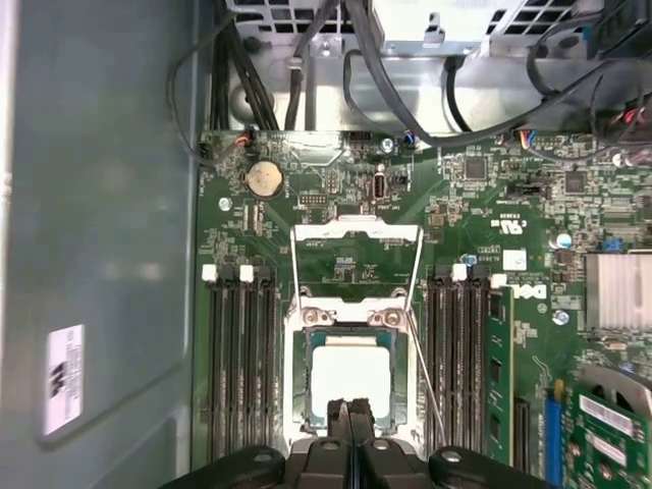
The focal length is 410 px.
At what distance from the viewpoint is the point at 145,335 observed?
0.177 m

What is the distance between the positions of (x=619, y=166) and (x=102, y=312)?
0.277 m

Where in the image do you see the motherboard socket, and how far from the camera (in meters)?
(303, 378), 0.230 meters

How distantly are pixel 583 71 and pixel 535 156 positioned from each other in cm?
7.0

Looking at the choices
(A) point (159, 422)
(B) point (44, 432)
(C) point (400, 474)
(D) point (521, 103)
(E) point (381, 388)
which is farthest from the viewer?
(D) point (521, 103)

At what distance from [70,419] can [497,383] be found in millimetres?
192

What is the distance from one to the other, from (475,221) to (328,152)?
3.71 inches

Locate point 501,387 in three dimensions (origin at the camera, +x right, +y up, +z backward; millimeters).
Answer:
(91, -71, -206)

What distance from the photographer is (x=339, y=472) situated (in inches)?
3.62

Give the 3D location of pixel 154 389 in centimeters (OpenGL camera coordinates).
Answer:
(-7.9, -6.6, -18.7)

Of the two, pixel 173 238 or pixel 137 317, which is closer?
pixel 137 317

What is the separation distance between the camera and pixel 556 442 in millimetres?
219

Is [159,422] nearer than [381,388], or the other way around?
[159,422]

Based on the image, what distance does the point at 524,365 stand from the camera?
9.05 inches

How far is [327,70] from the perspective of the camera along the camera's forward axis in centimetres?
25.3

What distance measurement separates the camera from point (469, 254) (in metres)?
0.233

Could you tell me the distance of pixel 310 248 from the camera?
9.24 inches

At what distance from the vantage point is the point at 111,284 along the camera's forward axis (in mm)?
147
